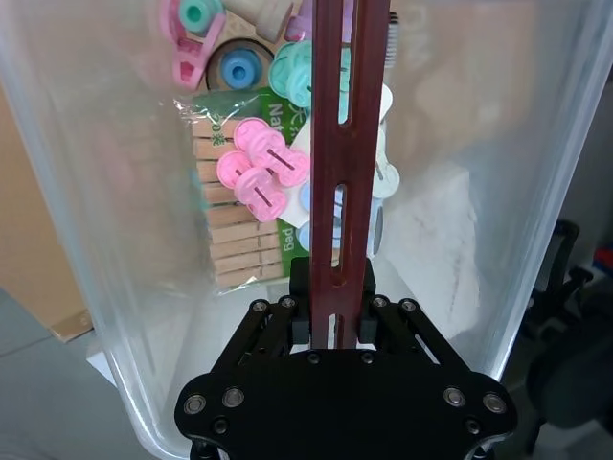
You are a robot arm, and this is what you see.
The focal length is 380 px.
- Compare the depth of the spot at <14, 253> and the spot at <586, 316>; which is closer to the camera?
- The spot at <14, 253>.
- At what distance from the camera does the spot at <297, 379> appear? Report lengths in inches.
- Around 4.6 inches.
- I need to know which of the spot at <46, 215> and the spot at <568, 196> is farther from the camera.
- The spot at <568, 196>.
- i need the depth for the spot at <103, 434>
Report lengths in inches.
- Around 48.8 inches.
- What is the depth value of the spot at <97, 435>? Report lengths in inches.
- Around 48.6 inches.
